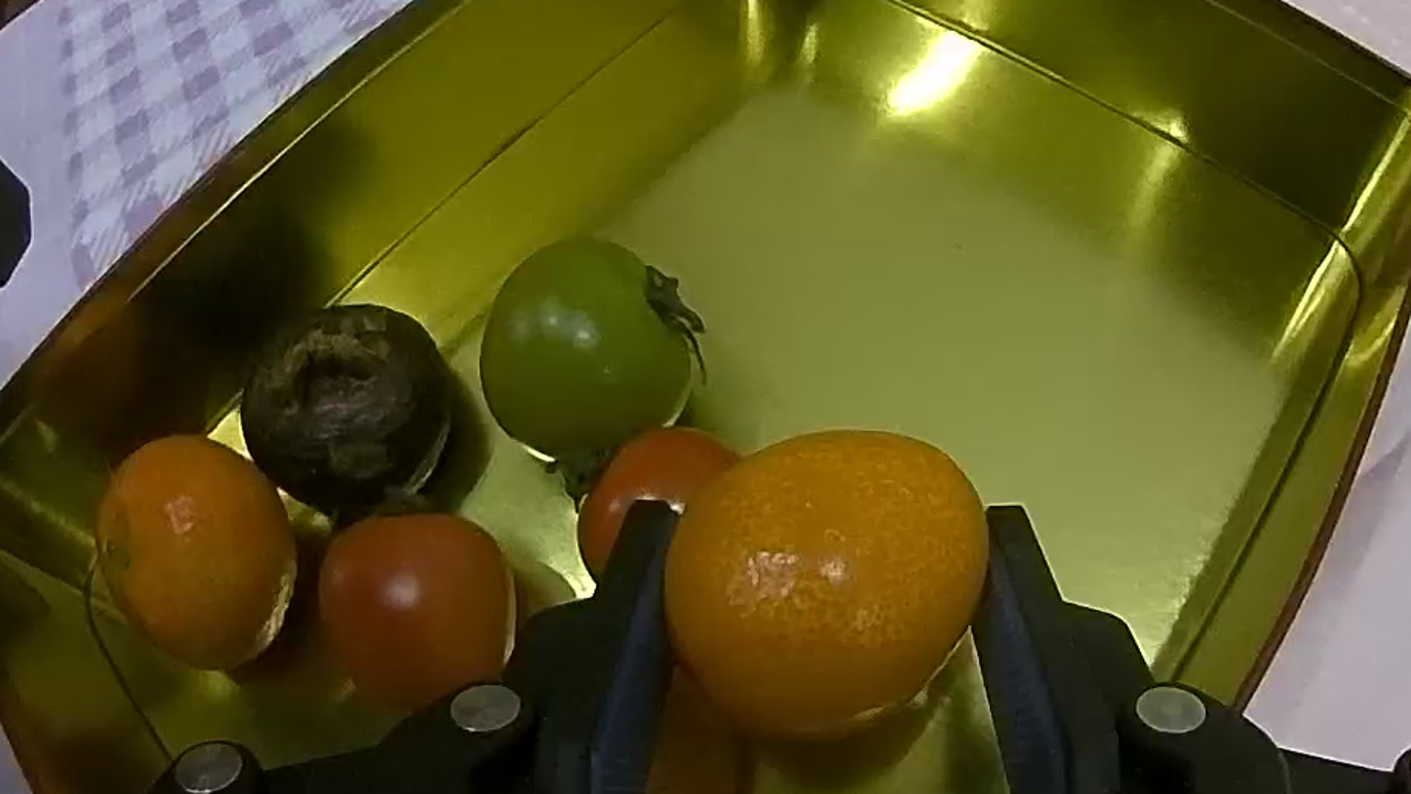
**Going sideways from the right border of the picture to the dark round fruit at [345, 411], would the path cross the small orange fruit at [821, 577]'s horizontal position?
A. yes B. no**
A

**Under the convention that brightness falls off with distance from the lens in a depth image, which object shows up more dimly, the small orange fruit at [821, 577] or the dark round fruit at [345, 411]?
A. the dark round fruit B. the small orange fruit**
A

**If the small orange fruit at [821, 577] and the dark round fruit at [345, 411] were both pushed rightward across the camera's view, which of the dark round fruit at [345, 411] or the small orange fruit at [821, 577] would be in the lead?
A. the dark round fruit B. the small orange fruit**
B

